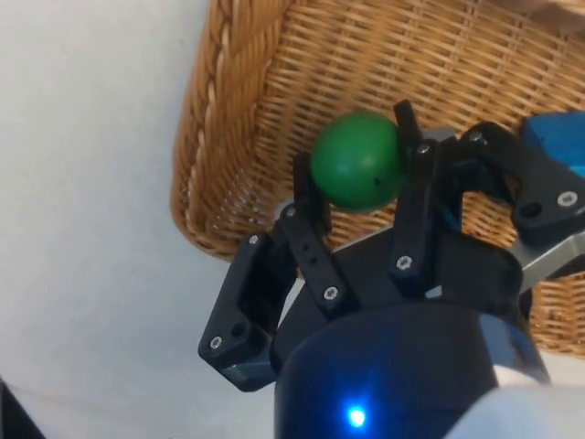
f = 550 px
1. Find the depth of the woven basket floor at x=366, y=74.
Roughly 11.2in.
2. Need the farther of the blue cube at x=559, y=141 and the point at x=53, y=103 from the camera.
The point at x=53, y=103 is the farther one.
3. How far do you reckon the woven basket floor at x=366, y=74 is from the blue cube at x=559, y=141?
I'd say 3.9in.
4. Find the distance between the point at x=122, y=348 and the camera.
Around 17.8in.
